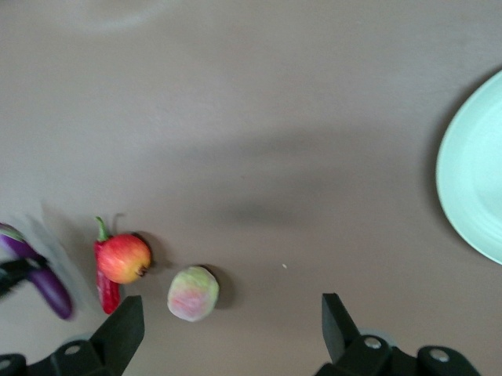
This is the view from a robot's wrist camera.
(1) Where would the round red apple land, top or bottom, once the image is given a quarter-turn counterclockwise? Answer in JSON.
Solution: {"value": "bottom"}
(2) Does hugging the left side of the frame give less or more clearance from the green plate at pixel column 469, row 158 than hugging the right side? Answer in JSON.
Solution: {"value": "more"}
